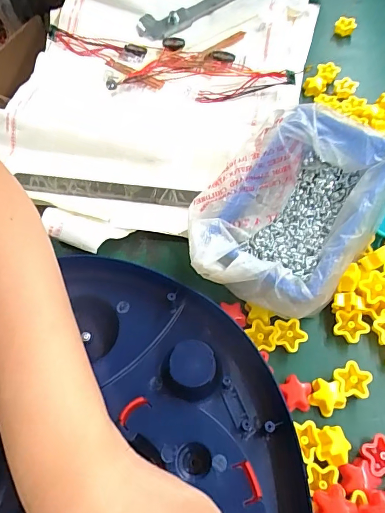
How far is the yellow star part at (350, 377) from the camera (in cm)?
29.7
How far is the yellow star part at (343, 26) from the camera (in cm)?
56.1
